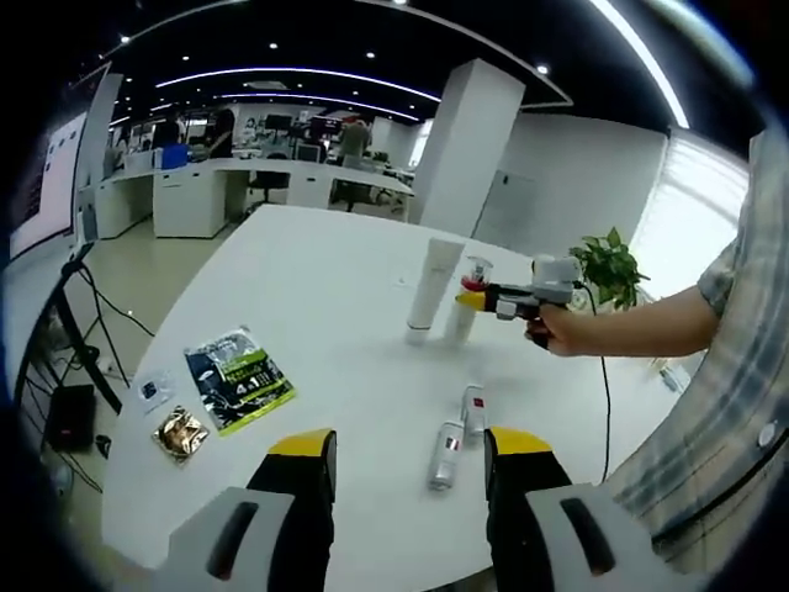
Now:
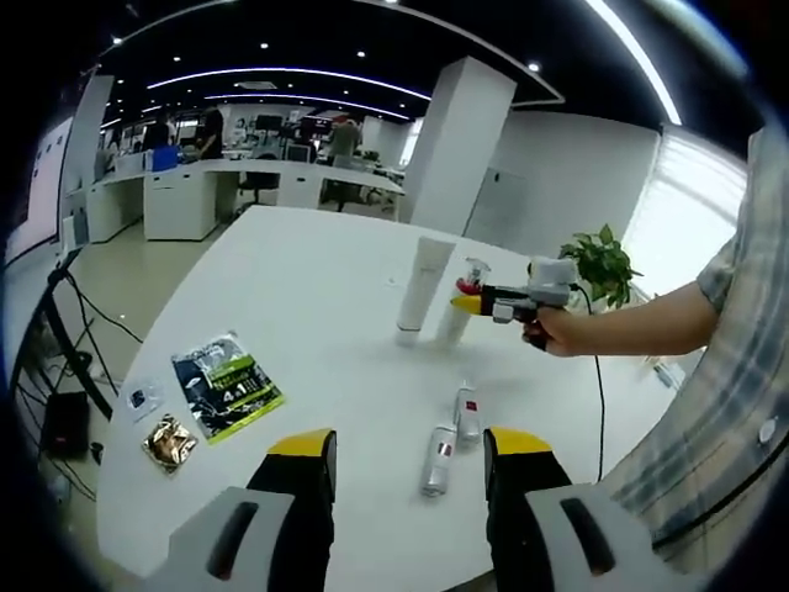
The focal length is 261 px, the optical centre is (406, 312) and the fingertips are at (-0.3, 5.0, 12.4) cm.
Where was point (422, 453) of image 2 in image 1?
[429, 451]
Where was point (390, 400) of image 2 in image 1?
[398, 397]
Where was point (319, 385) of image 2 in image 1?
[330, 381]
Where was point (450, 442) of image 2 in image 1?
[458, 437]
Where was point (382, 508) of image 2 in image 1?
[389, 502]
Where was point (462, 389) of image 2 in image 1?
[470, 386]
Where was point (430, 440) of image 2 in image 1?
[437, 437]
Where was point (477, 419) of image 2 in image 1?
[483, 416]
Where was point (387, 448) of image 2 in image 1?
[395, 444]
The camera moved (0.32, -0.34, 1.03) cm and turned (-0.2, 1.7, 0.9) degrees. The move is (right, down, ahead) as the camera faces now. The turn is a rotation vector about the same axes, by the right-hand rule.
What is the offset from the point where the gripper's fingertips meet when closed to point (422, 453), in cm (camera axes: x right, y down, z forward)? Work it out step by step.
Same point in image 1: (429, 451)
Lens distortion: too large to triangulate
Depth ≈ 28.1 cm
Right of the camera ≈ 2.0 cm
Down from the camera ≈ 16.9 cm
Offset = (right, down, depth) - fingertips = (2.0, 16.9, 28.1) - (-0.3, 5.0, 12.4) = (2.3, 11.9, 15.7) cm
Between the fingers? no
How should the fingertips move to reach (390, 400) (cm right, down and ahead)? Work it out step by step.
Same point in image 1: (398, 397)
Lens distortion: small
Without the rotation = (398, 397) rotated by (0.2, -1.7, -0.9) degrees = (392, 396)
Disparity in y = 396 - 400 = -4 px, too small to triangulate
Depth ≈ 33.7 cm
Right of the camera ≈ -2.2 cm
Down from the camera ≈ 11.8 cm
Offset = (right, down, depth) - fingertips = (-2.2, 11.8, 33.7) - (-0.3, 5.0, 12.4) = (-1.9, 6.8, 21.3) cm
Between the fingers? no
